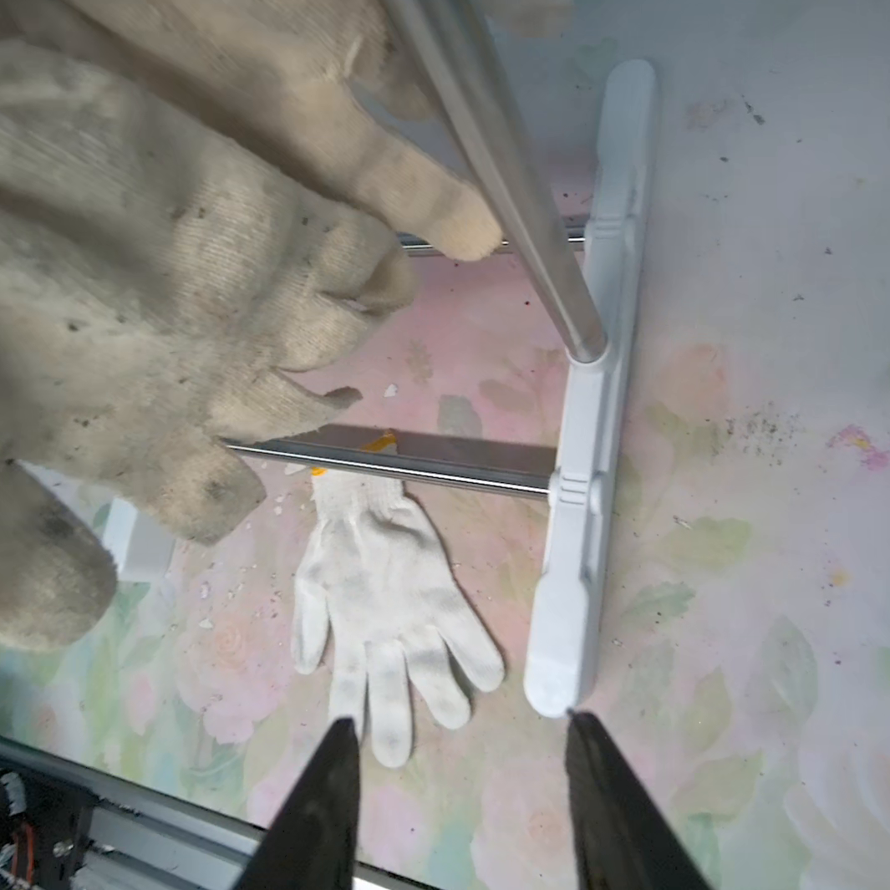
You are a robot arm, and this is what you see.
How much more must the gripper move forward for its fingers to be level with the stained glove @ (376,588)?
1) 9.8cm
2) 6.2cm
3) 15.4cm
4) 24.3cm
4)
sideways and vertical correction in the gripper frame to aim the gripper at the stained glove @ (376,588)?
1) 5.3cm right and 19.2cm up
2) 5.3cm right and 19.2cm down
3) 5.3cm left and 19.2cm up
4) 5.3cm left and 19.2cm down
4)
